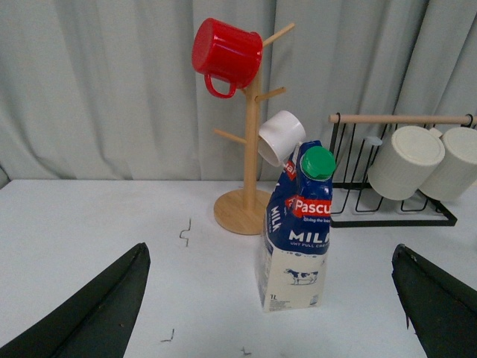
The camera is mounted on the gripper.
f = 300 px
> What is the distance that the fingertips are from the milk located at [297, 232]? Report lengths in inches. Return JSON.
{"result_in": 7.9}
